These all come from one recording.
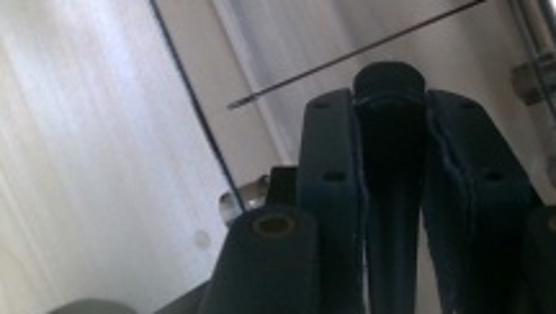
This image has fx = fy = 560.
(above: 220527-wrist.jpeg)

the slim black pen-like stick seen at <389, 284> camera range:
11 centimetres.
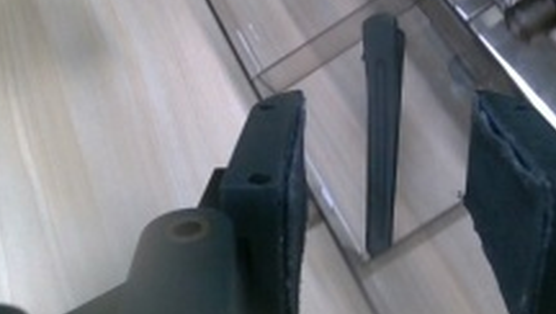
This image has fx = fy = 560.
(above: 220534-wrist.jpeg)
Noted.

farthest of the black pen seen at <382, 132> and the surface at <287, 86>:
The surface at <287, 86>.
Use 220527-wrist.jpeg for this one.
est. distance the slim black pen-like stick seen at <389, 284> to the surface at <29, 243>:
16 centimetres.
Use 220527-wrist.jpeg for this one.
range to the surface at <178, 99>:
19 centimetres.
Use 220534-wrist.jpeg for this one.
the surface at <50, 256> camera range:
25 centimetres.
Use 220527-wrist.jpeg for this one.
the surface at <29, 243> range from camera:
22 centimetres.
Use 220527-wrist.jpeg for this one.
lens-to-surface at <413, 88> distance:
10 centimetres.
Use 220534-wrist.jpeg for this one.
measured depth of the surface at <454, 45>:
22 centimetres.
